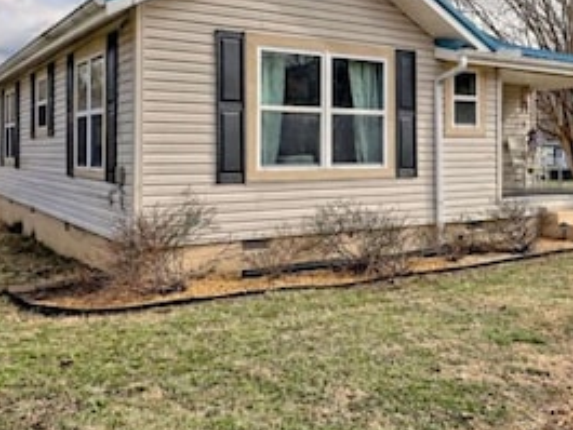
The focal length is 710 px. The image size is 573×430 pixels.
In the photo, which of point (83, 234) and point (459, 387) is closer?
point (459, 387)

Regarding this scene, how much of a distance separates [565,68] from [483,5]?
6.45 metres

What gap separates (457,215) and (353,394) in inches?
244

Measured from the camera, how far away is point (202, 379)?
4.84 metres

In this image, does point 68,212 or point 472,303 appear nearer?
point 472,303

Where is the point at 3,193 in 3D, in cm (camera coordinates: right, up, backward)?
(-591, 50, -1513)

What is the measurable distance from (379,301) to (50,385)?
3411mm

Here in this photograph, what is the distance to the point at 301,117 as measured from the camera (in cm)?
858

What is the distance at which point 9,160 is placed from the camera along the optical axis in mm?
14596

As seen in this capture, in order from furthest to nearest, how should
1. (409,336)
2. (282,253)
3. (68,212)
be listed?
1. (68,212)
2. (282,253)
3. (409,336)

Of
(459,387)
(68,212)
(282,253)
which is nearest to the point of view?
(459,387)

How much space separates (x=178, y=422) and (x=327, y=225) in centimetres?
486

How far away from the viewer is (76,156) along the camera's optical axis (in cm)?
966

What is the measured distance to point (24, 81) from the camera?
43.3 ft

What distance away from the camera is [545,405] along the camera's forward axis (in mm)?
4238

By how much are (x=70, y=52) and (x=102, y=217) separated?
2.85 m

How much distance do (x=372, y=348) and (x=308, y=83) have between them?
4113 mm

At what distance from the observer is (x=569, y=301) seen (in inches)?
276

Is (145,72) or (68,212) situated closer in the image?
(145,72)

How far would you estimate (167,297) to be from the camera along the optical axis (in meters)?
7.33

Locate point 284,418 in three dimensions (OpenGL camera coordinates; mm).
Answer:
(-5, -1116, -4127)

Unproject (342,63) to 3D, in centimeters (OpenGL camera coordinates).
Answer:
(72, 194, -887)

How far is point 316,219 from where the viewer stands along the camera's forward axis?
28.7 feet
